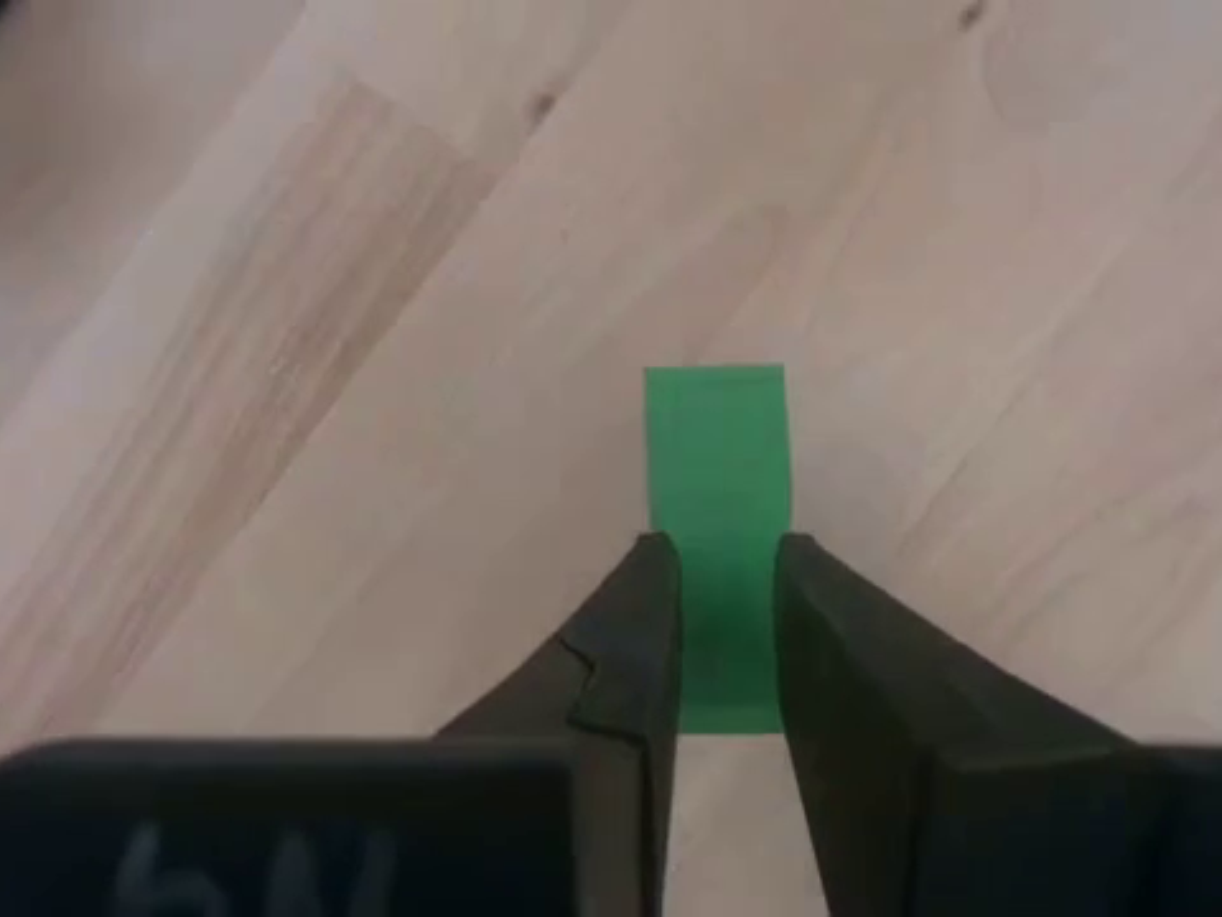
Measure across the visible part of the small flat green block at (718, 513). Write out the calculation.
Physical size ~ 4.9 cm
Edges: (715, 368), (724, 735)
Apparent size = sqrt((724 - 715)**2 + (735 - 368)**2) = 367 px
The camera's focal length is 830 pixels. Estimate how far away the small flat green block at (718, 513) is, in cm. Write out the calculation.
Distance from the camera = focal length * physical size / apparent size = 830 * 4.9 / 367 = 11.1 cm
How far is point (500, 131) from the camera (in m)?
0.14
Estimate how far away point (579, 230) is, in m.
0.14
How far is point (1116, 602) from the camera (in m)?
0.14
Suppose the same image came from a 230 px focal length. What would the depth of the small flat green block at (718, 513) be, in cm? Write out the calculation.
Distance from the camera = focal length * physical size / apparent size = 230 * 4.9 / 367 = 3.1 cm
